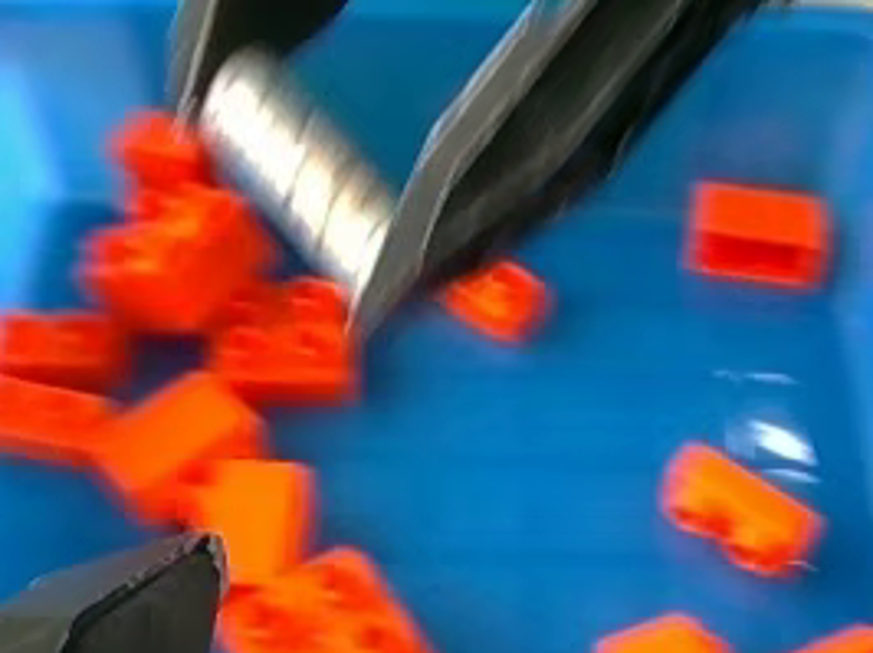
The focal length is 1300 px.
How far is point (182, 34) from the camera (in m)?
0.197
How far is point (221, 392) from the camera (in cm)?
26.6
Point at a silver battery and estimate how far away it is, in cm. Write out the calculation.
Pixel: (264, 126)
Endpoints: (262, 208), (341, 134)
Size in pixels = sqrt((341 - 262)**2 + (208 - 134)**2) = 108 px
True size ~ 1.6 cm
Depth = focal length * true size / size in pixels = 1300 * 1.6 / 108 = 19.3 cm
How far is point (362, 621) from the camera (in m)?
0.229
